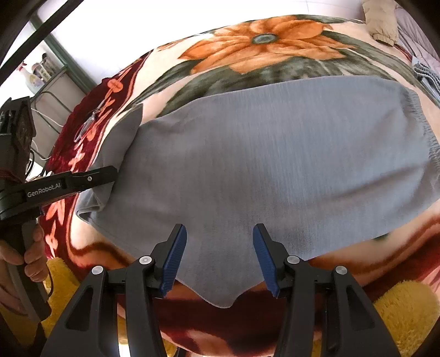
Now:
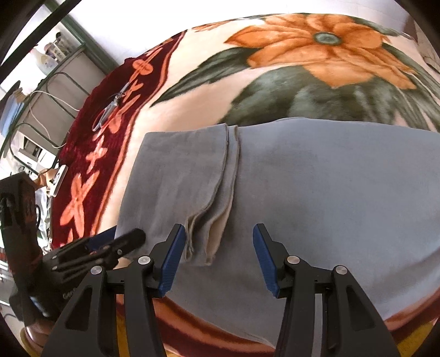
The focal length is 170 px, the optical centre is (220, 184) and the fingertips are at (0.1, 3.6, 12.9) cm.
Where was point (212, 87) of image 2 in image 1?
[159, 94]
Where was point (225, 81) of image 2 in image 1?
[168, 88]
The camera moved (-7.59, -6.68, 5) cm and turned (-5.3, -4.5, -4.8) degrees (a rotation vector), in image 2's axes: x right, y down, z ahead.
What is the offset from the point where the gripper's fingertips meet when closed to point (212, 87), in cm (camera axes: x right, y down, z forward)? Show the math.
In image 1: (159, 94)
Lens distortion: too large to triangulate
Estimated depth: about 24.6 cm
Right of the camera: about -1.3 cm
Down from the camera: about -15.9 cm
From the fingertips = (right, down, depth) - fingertips = (-1.3, -15.9, 24.6) - (0.1, 3.6, 12.9) = (-1.4, -19.5, 11.7) cm
Between the fingers? no
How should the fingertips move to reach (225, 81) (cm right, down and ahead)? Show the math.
In image 1: (168, 88)
Lens distortion: too large to triangulate
Estimated depth: about 24.3 cm
Right of the camera: about 0.8 cm
Down from the camera: about -17.0 cm
From the fingertips = (right, down, depth) - fingertips = (0.8, -17.0, 24.3) - (0.1, 3.6, 12.9) = (0.7, -20.6, 11.4) cm
Between the fingers? no
